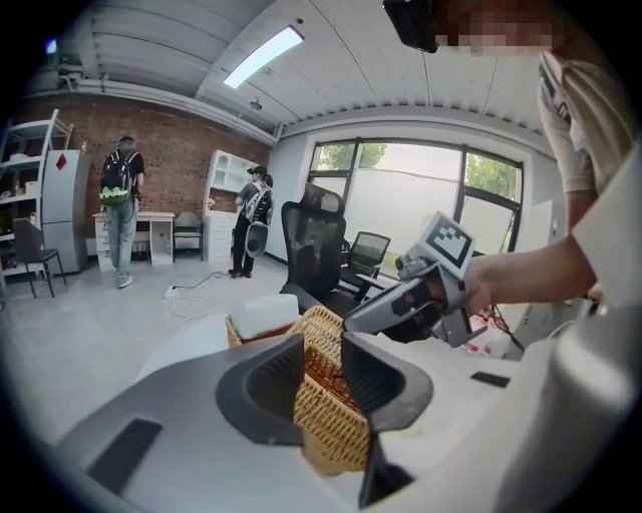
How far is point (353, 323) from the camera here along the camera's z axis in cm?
16.7

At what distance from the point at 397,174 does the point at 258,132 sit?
2.787 metres

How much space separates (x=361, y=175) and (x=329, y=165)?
2.431ft

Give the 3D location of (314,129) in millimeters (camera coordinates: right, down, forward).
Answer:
(-160, -2495, 2445)

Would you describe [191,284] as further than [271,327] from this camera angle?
Yes

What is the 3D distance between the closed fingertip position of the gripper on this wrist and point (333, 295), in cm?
103.0

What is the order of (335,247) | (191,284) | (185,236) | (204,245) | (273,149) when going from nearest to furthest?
(335,247) → (191,284) → (185,236) → (204,245) → (273,149)

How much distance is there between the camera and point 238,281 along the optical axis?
1961mm

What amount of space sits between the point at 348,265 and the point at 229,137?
339.7cm

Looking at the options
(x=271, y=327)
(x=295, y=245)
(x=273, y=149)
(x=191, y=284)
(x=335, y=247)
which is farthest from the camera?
(x=273, y=149)

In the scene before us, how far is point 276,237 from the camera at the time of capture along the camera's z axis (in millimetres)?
3217

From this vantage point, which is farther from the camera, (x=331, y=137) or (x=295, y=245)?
(x=331, y=137)

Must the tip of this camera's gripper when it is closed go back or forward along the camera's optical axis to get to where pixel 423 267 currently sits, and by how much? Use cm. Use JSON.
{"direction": "forward", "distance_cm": 5.8}

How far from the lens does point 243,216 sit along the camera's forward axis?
192.4cm

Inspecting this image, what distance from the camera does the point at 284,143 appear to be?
113.37 inches

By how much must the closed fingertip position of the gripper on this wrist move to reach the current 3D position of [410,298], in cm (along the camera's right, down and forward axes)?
(9.2, -0.6, 4.4)

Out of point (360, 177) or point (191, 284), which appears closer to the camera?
point (191, 284)

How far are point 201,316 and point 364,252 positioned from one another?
2028 mm

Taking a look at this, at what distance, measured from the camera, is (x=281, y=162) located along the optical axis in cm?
296.5

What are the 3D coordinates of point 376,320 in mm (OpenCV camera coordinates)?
(61, 72, 158)

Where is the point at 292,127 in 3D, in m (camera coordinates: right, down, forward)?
(-0.640, -2.740, 2.595)

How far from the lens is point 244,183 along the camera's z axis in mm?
2751

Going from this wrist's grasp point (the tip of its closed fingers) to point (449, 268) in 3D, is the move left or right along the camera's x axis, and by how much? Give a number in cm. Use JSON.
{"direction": "right", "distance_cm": 14.0}

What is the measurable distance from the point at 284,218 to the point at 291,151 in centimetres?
284.1

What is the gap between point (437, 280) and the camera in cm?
14.8

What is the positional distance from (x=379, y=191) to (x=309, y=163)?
1578mm

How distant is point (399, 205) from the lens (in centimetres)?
217.4
